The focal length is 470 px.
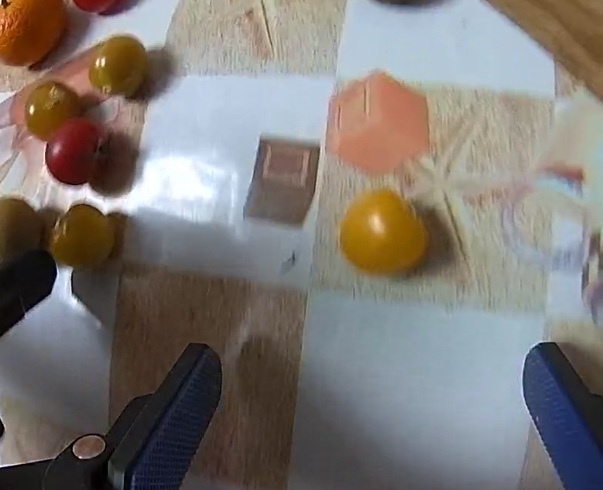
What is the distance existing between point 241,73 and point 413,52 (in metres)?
0.055

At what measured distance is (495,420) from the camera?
115mm

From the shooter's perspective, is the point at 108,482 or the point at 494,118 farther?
the point at 494,118

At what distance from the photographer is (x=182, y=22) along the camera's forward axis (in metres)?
0.155

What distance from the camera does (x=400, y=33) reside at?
13.2 cm

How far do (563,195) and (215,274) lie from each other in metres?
0.104

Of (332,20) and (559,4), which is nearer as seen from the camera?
(559,4)

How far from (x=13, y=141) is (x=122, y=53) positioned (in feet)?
0.249

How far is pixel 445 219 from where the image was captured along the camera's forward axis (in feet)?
0.407

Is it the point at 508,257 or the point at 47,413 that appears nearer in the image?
the point at 508,257

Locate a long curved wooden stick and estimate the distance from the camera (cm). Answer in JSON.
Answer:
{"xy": [574, 27], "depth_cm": 11.0}

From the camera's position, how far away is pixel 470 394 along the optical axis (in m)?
0.117

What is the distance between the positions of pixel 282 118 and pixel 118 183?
62 millimetres

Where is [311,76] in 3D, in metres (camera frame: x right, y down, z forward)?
(0.002, -0.052, 0.139)

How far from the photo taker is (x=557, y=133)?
0.384 ft

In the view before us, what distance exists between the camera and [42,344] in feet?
0.518

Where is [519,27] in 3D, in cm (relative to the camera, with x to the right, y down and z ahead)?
(6.5, -6.8, 12.2)

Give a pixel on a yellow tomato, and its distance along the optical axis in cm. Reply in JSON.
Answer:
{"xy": [383, 232], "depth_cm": 11.2}

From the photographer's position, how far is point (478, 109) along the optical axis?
0.407 feet
